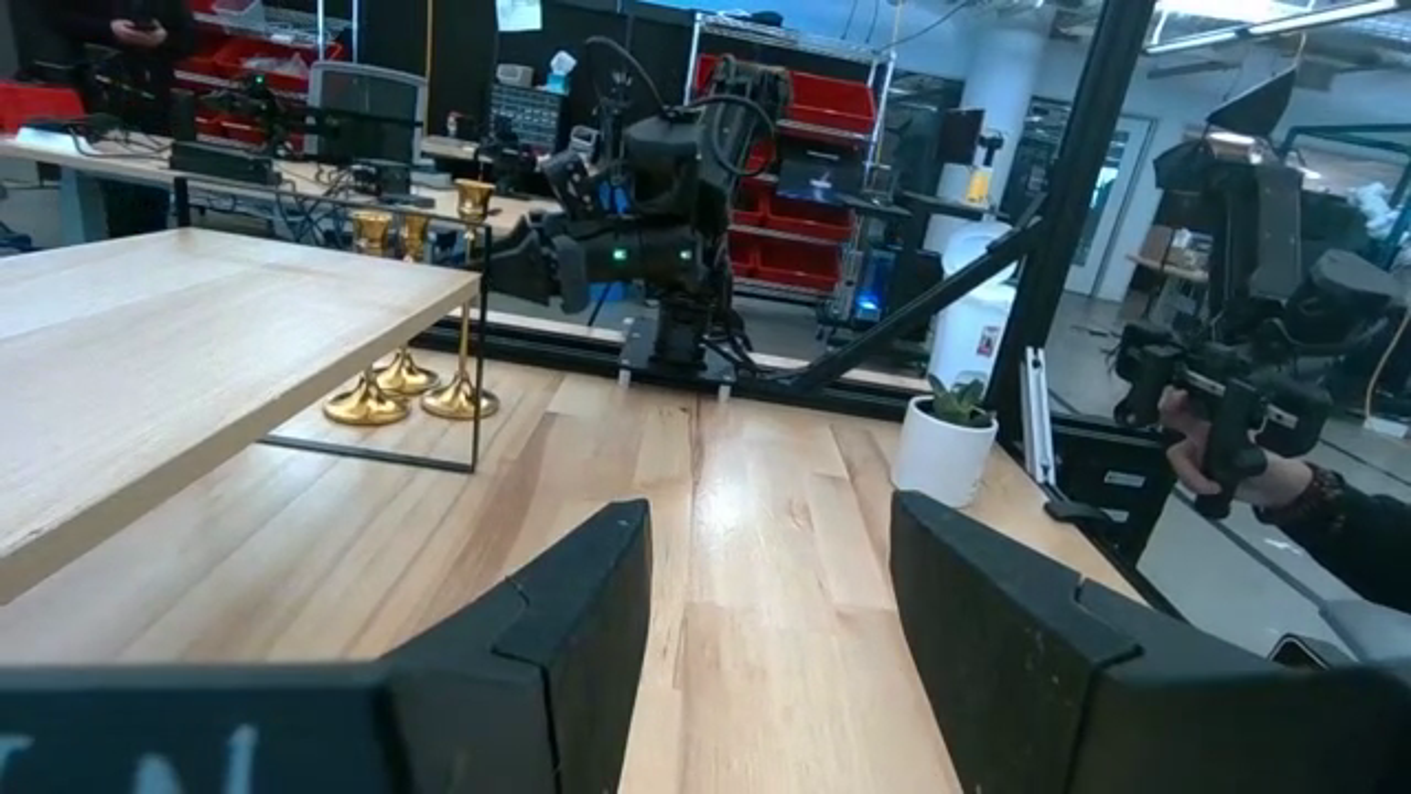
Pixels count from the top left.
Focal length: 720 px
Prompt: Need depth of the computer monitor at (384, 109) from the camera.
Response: roughly 113.0 in

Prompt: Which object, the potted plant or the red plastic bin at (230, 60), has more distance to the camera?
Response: the red plastic bin

